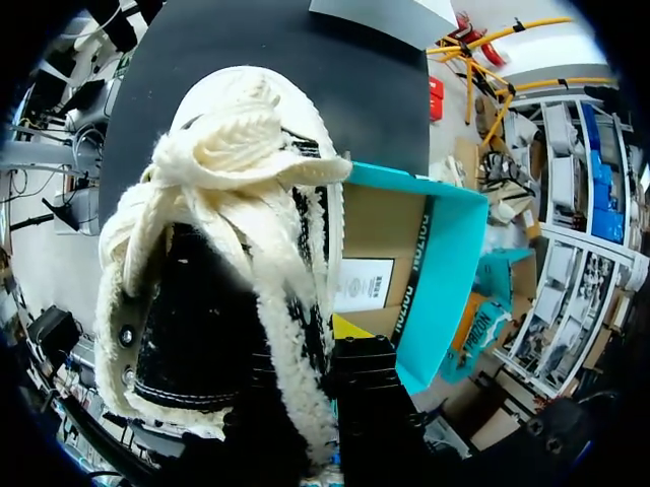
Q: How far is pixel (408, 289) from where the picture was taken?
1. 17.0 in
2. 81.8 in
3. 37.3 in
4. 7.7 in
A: 1
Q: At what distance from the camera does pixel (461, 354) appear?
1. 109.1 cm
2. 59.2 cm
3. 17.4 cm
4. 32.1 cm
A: 1
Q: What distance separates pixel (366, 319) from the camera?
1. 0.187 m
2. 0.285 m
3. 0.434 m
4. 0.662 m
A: 3
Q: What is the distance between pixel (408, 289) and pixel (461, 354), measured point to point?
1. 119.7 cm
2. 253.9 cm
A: 1
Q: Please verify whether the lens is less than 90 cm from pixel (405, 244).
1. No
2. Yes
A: 2
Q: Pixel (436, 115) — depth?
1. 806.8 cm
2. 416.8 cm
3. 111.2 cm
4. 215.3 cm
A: 3
